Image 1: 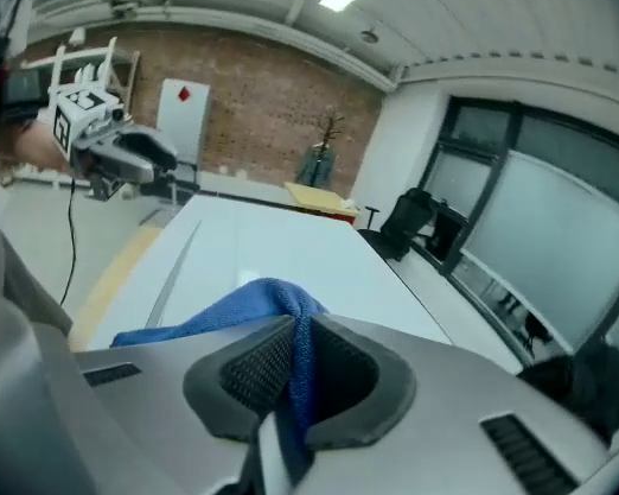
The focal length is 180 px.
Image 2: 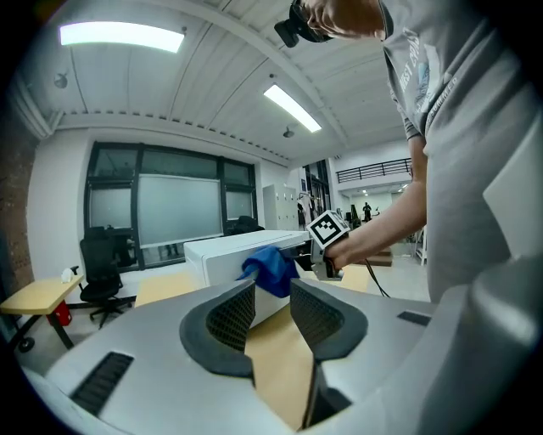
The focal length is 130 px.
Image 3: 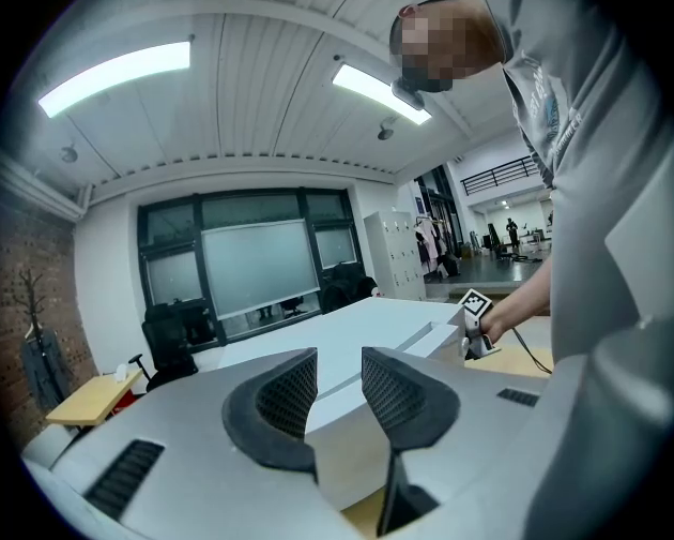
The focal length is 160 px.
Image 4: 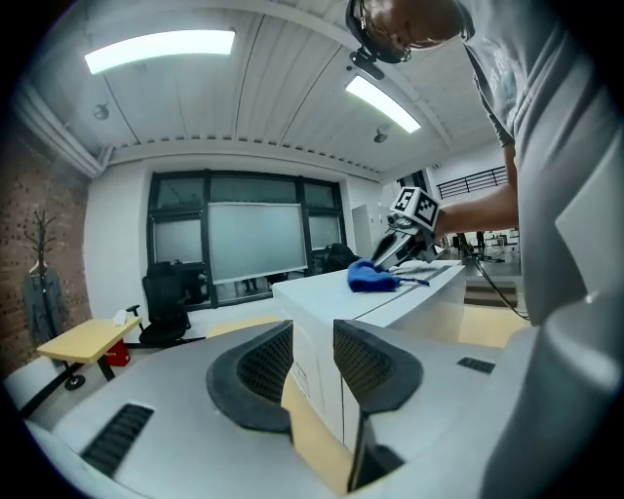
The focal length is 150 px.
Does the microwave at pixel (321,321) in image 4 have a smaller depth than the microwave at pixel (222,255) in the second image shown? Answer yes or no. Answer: yes
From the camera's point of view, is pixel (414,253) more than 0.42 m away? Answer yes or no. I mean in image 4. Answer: no
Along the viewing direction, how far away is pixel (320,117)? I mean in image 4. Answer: 1.69 m
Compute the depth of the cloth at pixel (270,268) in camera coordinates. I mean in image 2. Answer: 0.29 m
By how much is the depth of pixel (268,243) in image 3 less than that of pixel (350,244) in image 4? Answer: 0.68 m
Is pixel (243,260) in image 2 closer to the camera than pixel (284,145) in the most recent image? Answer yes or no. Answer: yes
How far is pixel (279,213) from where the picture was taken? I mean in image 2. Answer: 3.04 m
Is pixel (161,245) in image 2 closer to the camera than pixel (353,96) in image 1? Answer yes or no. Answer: yes
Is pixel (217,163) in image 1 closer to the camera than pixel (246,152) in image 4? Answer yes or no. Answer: no
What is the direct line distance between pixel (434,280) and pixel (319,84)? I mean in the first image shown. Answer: 3.21 m
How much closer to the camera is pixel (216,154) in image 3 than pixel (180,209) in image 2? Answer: 0.56 m
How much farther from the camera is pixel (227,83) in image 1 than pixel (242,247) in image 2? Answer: 1.43 m
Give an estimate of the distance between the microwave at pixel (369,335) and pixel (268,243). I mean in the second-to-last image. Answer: 2.52 m
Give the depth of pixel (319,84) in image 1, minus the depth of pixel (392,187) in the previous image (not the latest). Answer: -1.33 m
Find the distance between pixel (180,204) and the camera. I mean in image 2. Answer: 2.19 m
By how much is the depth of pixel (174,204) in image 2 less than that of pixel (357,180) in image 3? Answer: 0.86 m
